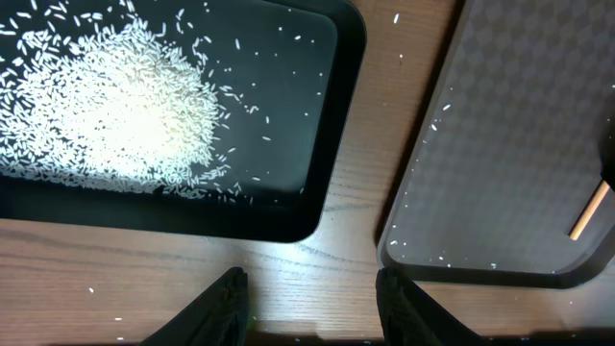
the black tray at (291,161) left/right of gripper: Left
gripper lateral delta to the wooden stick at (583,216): Right by 30.7 cm
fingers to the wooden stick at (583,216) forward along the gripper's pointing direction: 22.0 cm
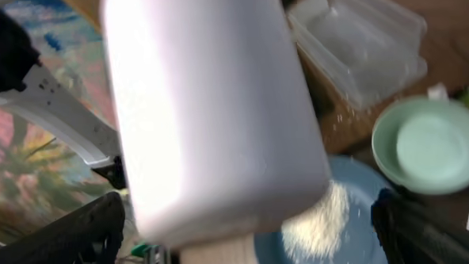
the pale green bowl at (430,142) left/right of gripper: Right
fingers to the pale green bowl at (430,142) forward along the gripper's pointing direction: 23.9 cm
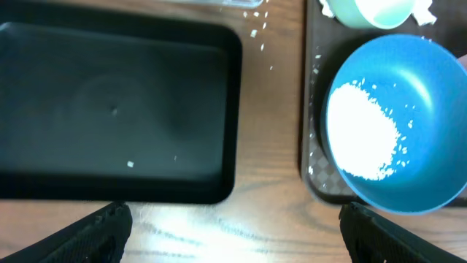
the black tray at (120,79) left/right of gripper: Left
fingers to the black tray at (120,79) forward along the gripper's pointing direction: 18.7 cm
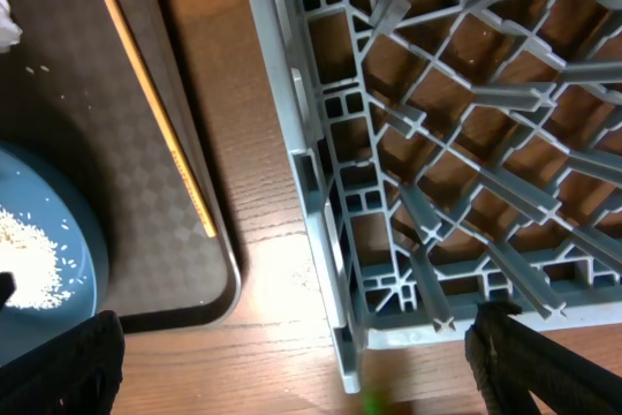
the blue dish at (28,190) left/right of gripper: Left
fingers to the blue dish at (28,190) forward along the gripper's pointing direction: 21.4 cm
